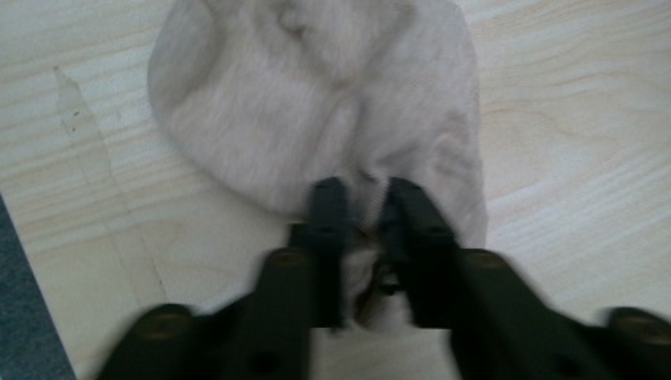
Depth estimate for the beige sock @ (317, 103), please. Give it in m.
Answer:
0.097 metres
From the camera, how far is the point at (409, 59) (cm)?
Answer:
9.5 centimetres
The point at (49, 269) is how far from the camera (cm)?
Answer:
11.3 centimetres
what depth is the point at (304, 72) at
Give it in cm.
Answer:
9.6 centimetres
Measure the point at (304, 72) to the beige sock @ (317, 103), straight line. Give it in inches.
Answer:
0.4 inches
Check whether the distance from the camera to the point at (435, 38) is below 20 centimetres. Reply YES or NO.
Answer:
YES
